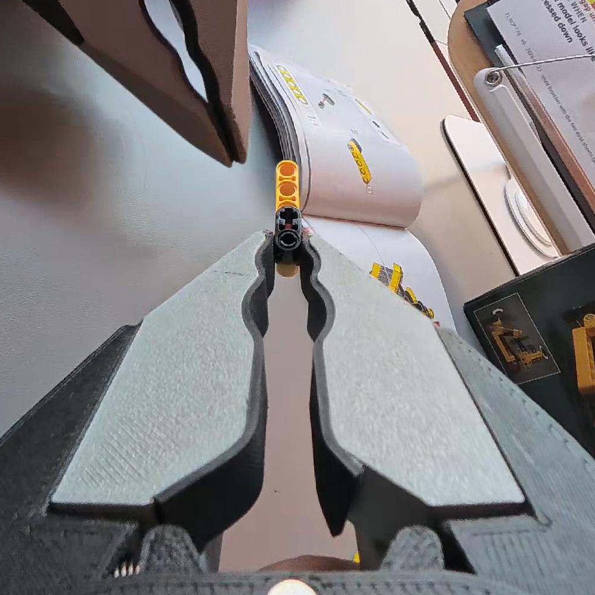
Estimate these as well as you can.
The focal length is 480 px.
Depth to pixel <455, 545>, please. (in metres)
Pixel <455, 545> sits about 0.062 metres away.
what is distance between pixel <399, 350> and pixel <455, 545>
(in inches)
approx 1.4 inches
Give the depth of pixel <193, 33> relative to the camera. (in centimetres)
16.1 centimetres or so.
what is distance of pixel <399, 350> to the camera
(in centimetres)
Maybe 9.1 centimetres.
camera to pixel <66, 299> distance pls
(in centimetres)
The depth is 16.1 centimetres.
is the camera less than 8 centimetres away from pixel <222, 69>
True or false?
false
